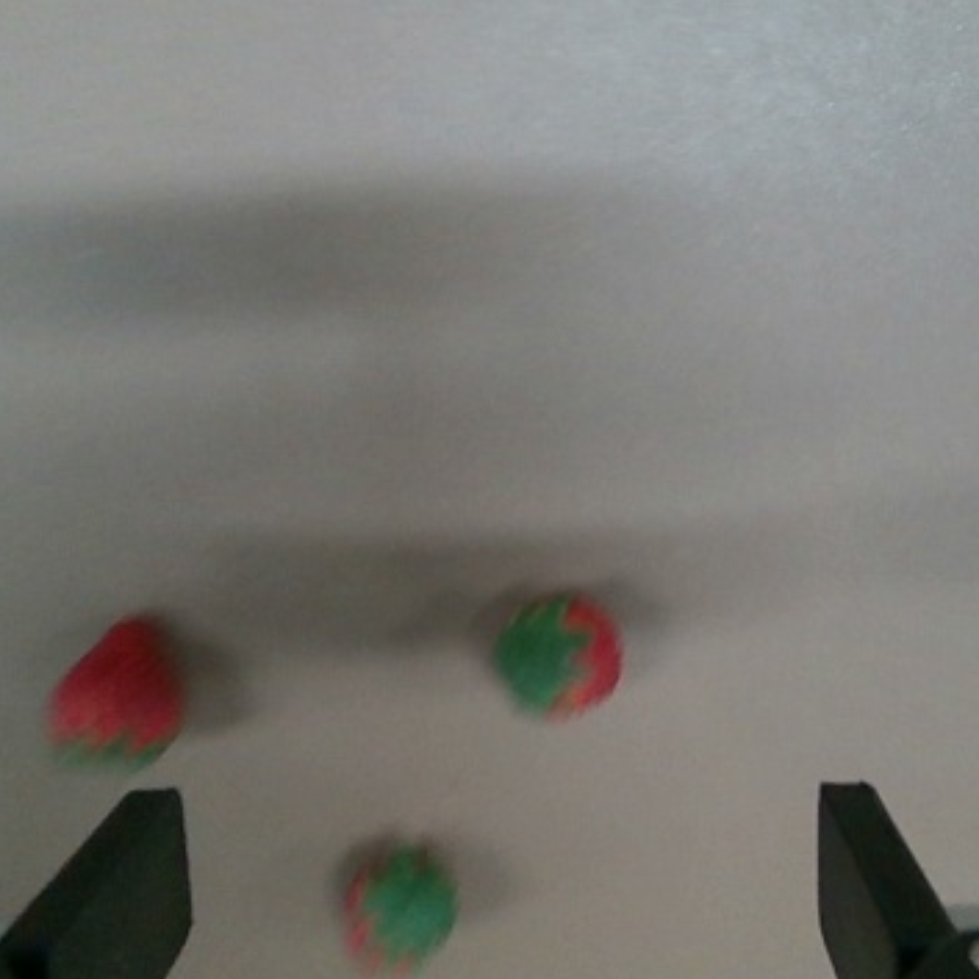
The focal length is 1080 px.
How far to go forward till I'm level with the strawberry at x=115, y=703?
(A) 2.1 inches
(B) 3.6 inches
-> B
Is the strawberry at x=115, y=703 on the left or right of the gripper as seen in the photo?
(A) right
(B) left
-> B
